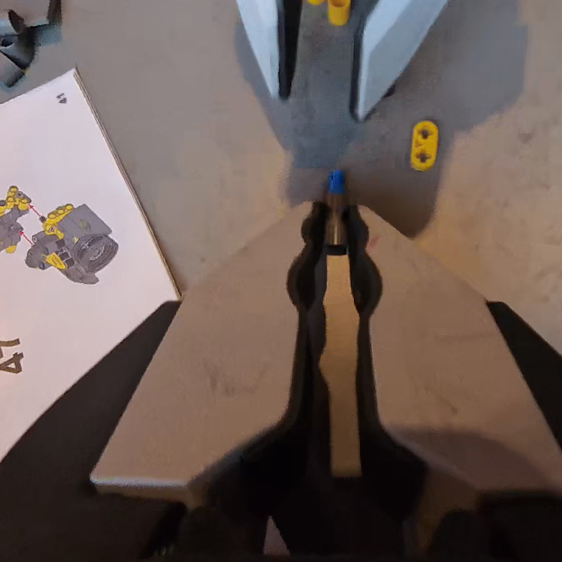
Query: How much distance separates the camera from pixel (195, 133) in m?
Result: That's 0.165 metres.
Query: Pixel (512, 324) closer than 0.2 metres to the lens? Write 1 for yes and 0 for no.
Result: 1
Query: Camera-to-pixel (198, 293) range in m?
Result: The depth is 0.100 metres.
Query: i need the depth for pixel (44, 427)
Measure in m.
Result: Looks like 0.077 metres.
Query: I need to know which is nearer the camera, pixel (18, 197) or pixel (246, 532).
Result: Looks like pixel (246, 532).
